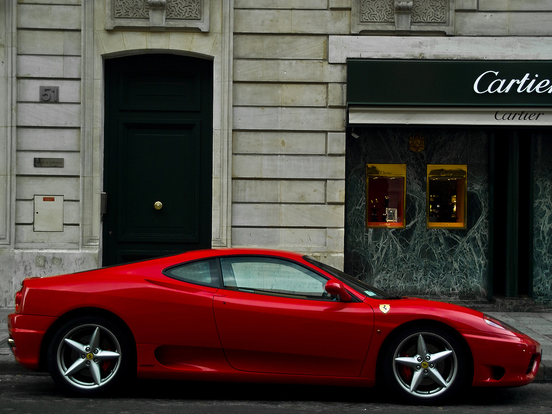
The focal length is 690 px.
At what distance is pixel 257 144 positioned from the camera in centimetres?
1096

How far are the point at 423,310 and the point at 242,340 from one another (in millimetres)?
1559

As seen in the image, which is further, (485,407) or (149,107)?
(149,107)

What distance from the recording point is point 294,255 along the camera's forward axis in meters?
6.22

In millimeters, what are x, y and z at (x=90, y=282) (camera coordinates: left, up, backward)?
(1606, -656, -5992)

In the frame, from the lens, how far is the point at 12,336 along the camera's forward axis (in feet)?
19.4

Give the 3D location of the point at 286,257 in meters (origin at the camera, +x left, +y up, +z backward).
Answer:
(-0.10, -0.45, -6.16)

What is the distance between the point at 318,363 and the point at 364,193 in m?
5.79

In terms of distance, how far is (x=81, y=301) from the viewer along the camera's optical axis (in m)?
5.88

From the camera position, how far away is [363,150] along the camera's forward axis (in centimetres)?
1130

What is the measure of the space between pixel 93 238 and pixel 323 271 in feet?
18.9

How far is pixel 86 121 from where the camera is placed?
426 inches

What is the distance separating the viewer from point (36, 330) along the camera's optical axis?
19.3ft

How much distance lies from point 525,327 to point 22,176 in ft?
25.6

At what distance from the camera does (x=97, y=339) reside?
231 inches

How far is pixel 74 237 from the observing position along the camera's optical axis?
10.8 m

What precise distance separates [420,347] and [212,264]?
75.8 inches

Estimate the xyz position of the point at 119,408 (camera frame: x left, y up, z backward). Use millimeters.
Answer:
(1278, -1644, -5635)

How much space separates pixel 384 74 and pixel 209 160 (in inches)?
121

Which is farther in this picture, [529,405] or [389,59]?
[389,59]

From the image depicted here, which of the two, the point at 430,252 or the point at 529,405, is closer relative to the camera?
the point at 529,405
